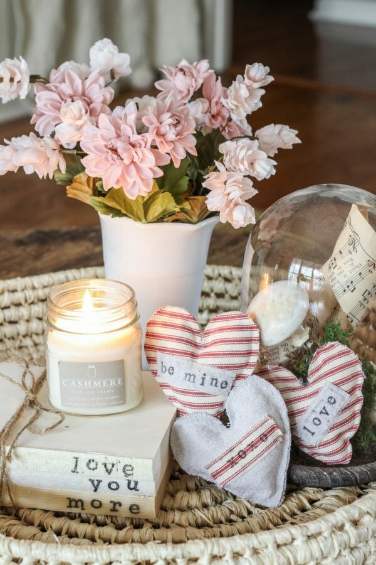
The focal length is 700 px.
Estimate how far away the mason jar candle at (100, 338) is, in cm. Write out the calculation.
Edges: (94, 278), (94, 415)
Physical size ≈ 13.5 cm
Size in the image = 415 − 278 = 137 px
Depth = focal length × physical size ÷ size in the image = 700 × 13.5 ÷ 137 = 69.0 cm
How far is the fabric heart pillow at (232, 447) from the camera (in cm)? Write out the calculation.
Edges: (254, 375), (254, 503)
Physical size ≈ 12.5 cm
Size in the image = 503 − 375 = 128 px
Depth = focal length × physical size ÷ size in the image = 700 × 12.5 ÷ 128 = 68.4 cm
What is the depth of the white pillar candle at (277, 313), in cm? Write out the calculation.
Edges: (255, 323), (308, 293)
Physical size ≈ 6.4 cm
Size in the image = √((308 − 255)² + (323 − 293)²) = 61 px
Depth = focal length × physical size ÷ size in the image = 700 × 6.4 ÷ 61 = 73.4 cm
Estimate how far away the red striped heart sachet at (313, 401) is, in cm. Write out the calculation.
Edges: (328, 342), (328, 465)
Physical size ≈ 12.2 cm
Size in the image = 465 − 342 = 123 px
Depth = focal length × physical size ÷ size in the image = 700 × 12.2 ÷ 123 = 69.4 cm
